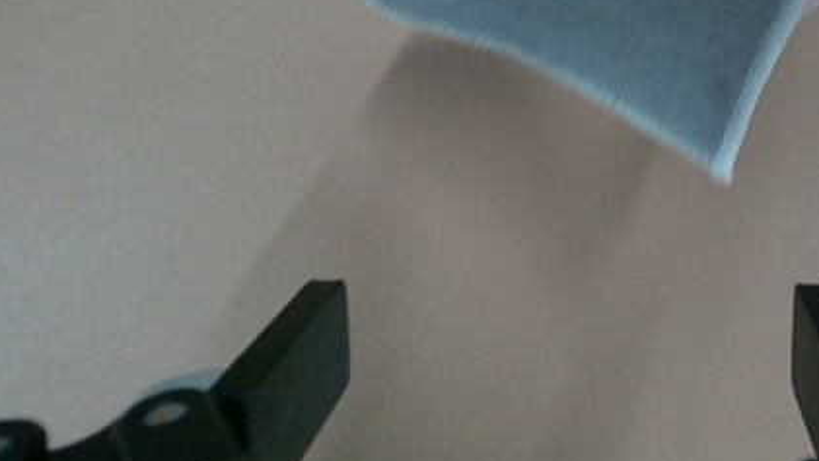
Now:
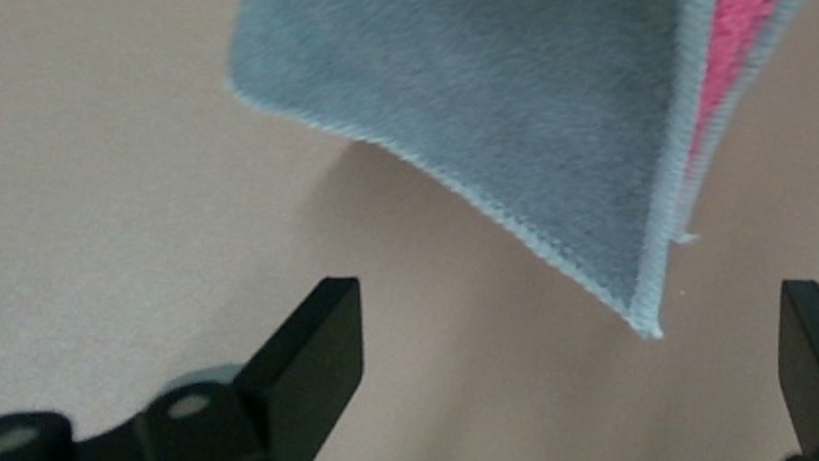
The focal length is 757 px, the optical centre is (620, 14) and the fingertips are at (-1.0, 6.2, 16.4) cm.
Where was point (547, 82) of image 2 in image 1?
[672, 4]
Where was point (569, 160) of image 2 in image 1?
[675, 60]
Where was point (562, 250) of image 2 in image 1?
[662, 120]
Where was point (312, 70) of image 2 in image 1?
out of view
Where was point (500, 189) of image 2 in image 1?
[613, 80]
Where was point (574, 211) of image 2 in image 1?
[674, 96]
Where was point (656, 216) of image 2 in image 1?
[745, 97]
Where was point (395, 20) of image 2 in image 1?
out of view
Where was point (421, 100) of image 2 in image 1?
[557, 16]
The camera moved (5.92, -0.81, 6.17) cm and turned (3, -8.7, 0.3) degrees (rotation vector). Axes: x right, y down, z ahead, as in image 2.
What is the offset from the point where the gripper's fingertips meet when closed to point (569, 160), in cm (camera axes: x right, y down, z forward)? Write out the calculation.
In image 1: (675, 60)
Lens distortion: small
Without the rotation = (675, 60) rotated by (-3, 8.7, -0.3) degrees = (794, 101)
Parallax in x = 794 − 569 = 225 px
Pixels from centre = 794 − 620 = 174 px
Depth = (focal length × move right − pixels from centre × move ahead) / parallax = (757 × 5.92 − 174 × 6.17) / 225 = (4481.44 − 1073.58) / 225 = 3407.86 / 225 = 15.1 cm
Right of the camera = (x − centre x) × depth / focal length = (569 − 620) × 15.1 / 757 = -1.0 cm
Down from the camera = (y − centre y) × depth / focal length = (160 − 14) × 15.1 / 757 = 2.9 cm
From the fingertips = (right, down, depth) − fingertips = (-1.0, 2.9, 15.1) − (-1.0, 6.2, 16.4) = (0.0, -3.3, -1.3) cm
If I closed now, would that point be between the fingertips? no
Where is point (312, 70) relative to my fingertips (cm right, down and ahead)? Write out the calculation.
In image 1: out of view, so can't triangulate
Estimated depth ≈ 18.9 cm
Right of the camera = (x − centre x) × depth / focal length = (312 − 620) × 18.9 / 757 = -7.7 cm
Down from the camera = (y − centre y) × depth / focal length = (70 − 14) × 18.9 / 757 = 1.4 cm
From the fingertips = (right, down, depth) − fingertips = (-7.7, 1.4, 18.9) − (-1.0, 6.2, 16.4) = (-6.7, -4.8, 2.5) cm
If I closed now, would that point be between the fingertips? no
